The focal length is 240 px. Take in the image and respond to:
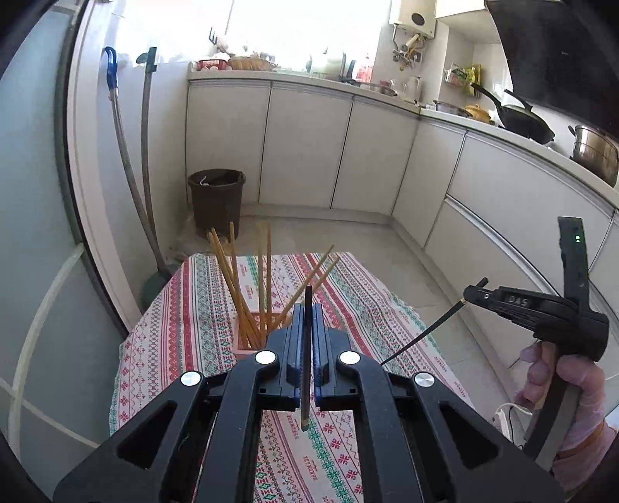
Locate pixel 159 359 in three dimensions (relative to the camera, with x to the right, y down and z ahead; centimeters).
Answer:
(-25.2, 17.9, 31.5)

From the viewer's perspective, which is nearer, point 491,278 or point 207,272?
point 207,272

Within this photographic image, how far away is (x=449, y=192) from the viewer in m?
0.922

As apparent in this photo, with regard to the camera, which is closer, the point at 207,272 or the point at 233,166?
the point at 207,272

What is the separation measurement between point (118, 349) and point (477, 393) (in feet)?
3.398

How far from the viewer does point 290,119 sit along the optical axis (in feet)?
3.284

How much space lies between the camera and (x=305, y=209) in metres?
1.311

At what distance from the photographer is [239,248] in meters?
1.038

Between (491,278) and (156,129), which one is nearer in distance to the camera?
(156,129)

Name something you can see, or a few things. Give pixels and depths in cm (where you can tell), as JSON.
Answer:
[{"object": "dark bin", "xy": [217, 200], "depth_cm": 89.4}, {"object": "black chopstick", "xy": [307, 356]}, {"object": "pink lattice basket", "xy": [244, 351]}]

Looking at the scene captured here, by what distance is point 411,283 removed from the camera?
1.028m

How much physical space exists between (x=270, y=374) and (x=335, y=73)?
64.55 inches

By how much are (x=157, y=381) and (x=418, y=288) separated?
1.035 meters

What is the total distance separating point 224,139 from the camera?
99.8cm

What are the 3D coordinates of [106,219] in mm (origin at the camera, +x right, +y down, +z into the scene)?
(-353, -58, 300)

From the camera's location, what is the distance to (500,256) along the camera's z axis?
656mm

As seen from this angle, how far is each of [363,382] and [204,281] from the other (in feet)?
1.612

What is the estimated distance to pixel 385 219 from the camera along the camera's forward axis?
1.433 metres
